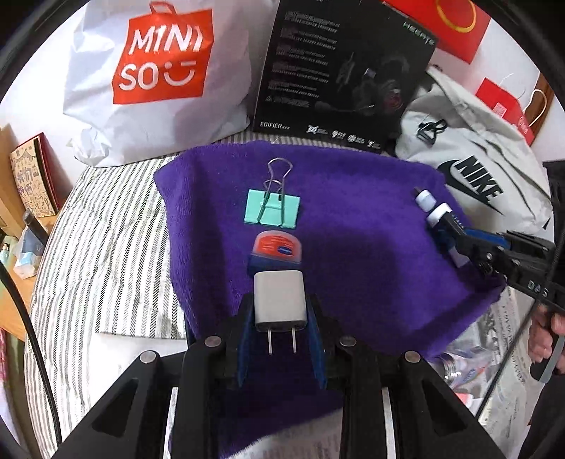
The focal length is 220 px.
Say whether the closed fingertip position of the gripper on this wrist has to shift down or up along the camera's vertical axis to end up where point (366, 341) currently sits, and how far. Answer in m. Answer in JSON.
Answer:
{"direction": "down", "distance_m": 0.035}

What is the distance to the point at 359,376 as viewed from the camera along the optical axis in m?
0.057

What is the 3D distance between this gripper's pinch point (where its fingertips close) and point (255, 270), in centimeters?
2.6

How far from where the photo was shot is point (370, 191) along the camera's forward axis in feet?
0.761

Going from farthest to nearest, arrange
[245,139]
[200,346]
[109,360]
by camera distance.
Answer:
[245,139] → [109,360] → [200,346]

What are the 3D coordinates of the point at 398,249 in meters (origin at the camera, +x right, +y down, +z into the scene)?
(0.119, 0.004, 0.193)

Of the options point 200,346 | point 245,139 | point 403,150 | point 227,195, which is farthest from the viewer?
point 403,150

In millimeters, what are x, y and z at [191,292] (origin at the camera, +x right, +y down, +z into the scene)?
(-46, 25, 106)

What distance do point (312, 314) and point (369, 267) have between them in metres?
0.099

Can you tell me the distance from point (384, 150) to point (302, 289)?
0.342 m

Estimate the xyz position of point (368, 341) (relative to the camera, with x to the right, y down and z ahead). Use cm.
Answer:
(6.5, 7.0, 13.8)

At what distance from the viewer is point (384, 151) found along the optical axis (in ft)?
1.083

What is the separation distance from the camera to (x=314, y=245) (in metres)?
0.175

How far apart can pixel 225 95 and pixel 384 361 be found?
24.7 cm

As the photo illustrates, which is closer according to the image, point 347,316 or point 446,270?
point 347,316

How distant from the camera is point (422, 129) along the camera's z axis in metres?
0.248

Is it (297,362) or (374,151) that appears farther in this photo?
(374,151)

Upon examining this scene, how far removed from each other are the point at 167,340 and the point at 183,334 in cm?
1.2

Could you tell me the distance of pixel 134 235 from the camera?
0.506ft

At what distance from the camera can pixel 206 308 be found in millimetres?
112

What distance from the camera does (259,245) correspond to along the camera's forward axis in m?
0.145

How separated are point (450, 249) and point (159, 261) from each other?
29.9 cm

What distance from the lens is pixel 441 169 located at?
0.839 feet

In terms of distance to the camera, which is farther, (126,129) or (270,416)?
(126,129)

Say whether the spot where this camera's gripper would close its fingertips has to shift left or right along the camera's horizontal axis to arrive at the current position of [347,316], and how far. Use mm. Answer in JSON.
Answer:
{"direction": "right", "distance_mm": 50}

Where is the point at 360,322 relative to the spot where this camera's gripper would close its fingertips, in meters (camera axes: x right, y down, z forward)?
(0.060, 0.022, 0.015)
